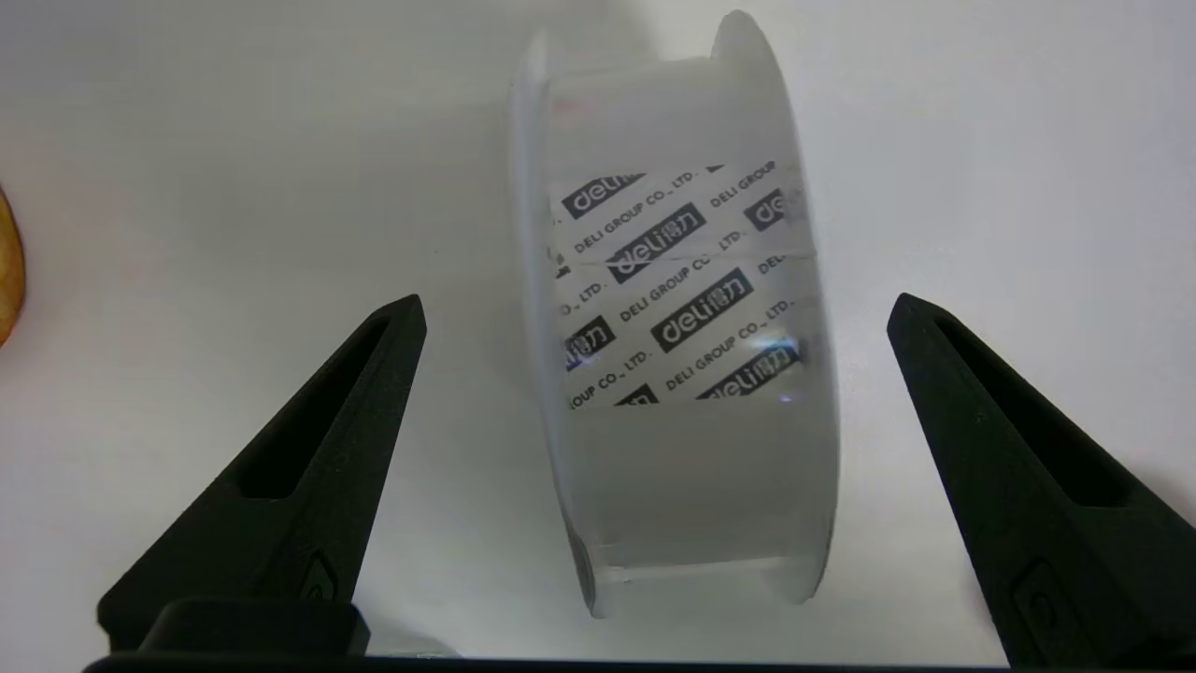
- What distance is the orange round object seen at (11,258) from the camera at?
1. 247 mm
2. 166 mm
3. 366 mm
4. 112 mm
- 2.
